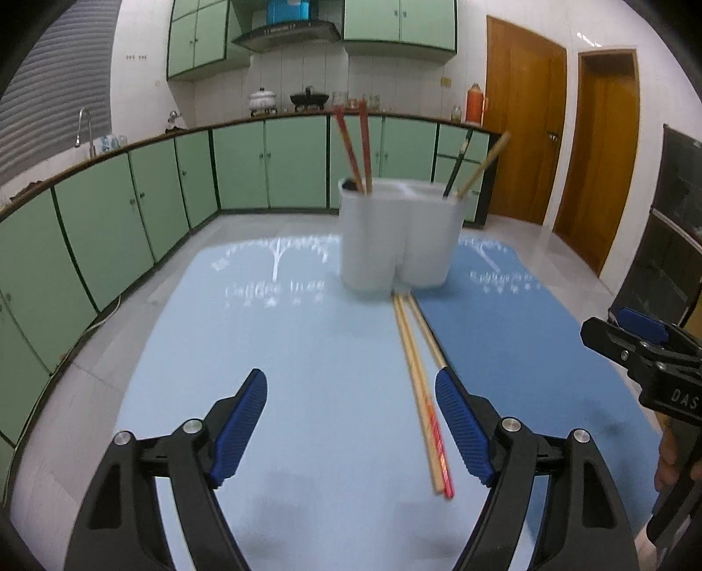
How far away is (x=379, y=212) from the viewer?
269mm

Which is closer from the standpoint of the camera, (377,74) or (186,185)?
(186,185)

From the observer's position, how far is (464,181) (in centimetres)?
165.8

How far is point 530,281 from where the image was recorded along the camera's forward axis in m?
0.371

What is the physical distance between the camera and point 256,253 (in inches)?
15.69

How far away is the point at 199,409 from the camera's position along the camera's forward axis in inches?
7.54

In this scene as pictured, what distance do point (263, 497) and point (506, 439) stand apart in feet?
0.535

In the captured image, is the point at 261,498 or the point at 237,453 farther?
the point at 261,498

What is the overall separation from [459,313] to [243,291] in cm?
26.9

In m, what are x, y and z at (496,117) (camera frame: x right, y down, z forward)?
(1.280, -1.599, 1.713)

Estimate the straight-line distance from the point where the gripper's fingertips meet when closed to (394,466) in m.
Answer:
0.099

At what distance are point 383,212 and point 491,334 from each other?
0.596ft

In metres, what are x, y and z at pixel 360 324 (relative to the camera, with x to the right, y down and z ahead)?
(0.010, 0.028, 0.286)

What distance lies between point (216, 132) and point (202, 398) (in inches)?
83.97

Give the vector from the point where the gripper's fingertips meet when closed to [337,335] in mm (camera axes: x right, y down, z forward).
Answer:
(-14, 3, 141)

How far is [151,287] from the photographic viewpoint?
3.870ft

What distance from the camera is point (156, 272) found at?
130.5 cm

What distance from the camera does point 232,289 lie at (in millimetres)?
327

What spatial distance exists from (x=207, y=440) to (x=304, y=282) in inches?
11.26

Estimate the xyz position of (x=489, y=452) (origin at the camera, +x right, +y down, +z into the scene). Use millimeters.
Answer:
(41, 45, 62)

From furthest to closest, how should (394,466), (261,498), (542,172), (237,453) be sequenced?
(542,172), (394,466), (261,498), (237,453)

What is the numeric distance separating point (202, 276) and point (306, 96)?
1881 millimetres

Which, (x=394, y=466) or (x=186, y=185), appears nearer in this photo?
(x=394, y=466)

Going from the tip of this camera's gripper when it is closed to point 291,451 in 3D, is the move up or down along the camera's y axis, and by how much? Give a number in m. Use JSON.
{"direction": "down", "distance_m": 0.078}

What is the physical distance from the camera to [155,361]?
8.84 inches

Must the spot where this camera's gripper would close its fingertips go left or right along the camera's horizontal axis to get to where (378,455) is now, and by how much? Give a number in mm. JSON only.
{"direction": "right", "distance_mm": 20}

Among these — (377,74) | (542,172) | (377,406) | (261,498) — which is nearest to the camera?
(261,498)
